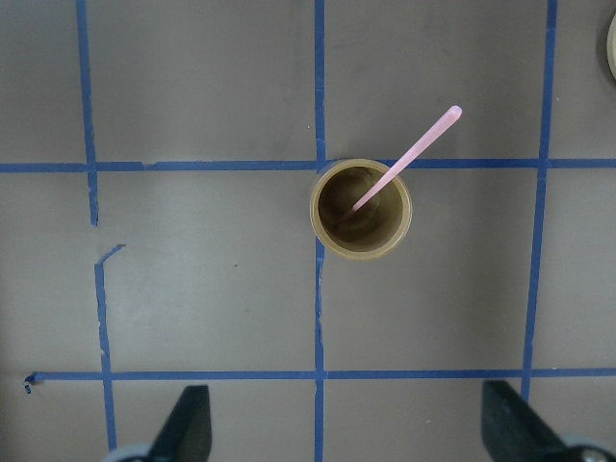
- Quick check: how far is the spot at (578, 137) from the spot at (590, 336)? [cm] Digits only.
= 22.6
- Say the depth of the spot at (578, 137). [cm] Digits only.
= 47.3
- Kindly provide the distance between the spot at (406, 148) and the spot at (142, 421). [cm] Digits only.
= 43.4
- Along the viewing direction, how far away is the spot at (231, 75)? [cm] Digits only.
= 46.4
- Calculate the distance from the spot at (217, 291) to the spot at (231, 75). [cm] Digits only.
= 23.2
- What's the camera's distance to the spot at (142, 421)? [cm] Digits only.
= 52.5
